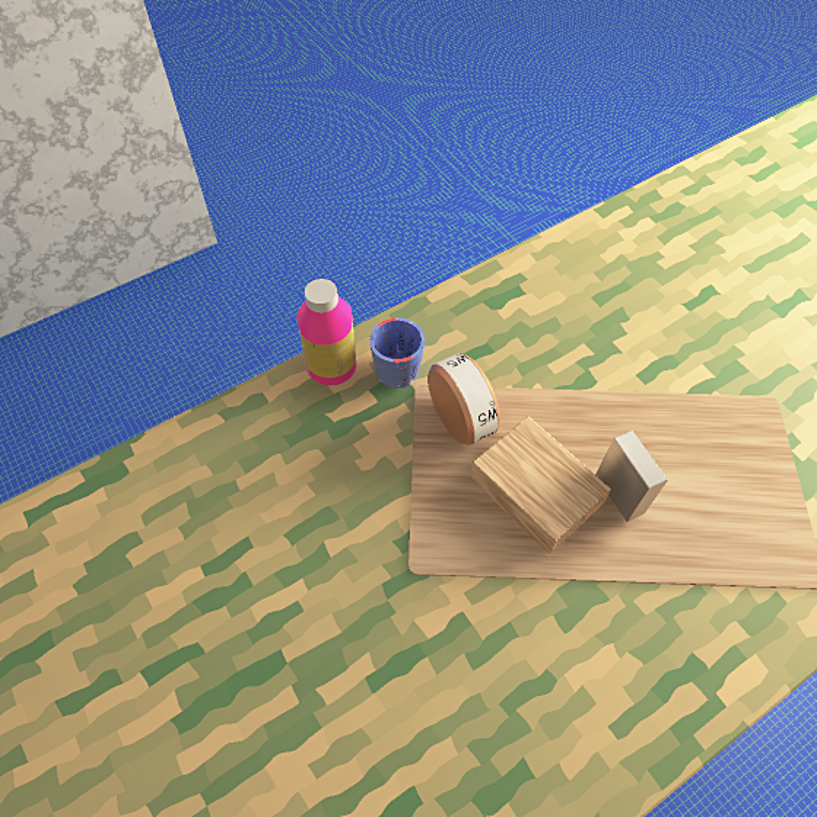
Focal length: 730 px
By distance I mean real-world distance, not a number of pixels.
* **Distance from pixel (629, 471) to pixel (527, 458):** 0.092 meters
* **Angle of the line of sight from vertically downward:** 32 degrees
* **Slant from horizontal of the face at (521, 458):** 0 degrees
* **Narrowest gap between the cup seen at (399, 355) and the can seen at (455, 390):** 0.018 meters
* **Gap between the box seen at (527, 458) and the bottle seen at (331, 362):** 0.168 meters
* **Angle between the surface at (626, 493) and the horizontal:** 90 degrees
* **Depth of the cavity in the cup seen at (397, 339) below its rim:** 0.052 meters
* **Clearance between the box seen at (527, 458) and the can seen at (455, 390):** 0.008 meters
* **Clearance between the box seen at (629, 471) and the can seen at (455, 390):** 0.101 meters
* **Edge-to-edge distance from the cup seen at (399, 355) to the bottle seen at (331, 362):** 0.017 meters
